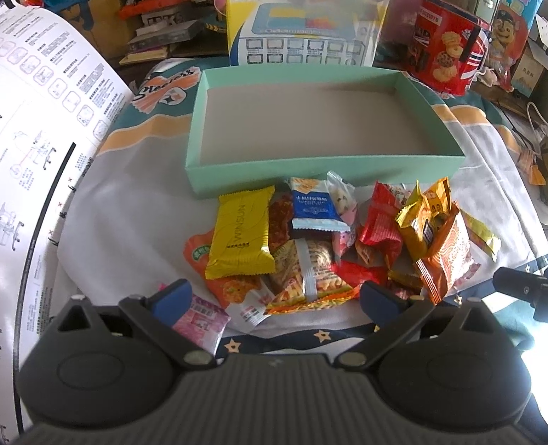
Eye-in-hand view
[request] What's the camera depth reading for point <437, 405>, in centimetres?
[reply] 3.8 cm
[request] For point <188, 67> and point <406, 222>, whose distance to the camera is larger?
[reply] point <188, 67>
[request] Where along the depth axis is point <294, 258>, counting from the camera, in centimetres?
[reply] 24.1 cm
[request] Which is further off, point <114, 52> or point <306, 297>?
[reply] point <114, 52>
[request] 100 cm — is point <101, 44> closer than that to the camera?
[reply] yes
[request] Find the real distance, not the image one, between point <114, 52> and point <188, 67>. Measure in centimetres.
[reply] 29.1 cm
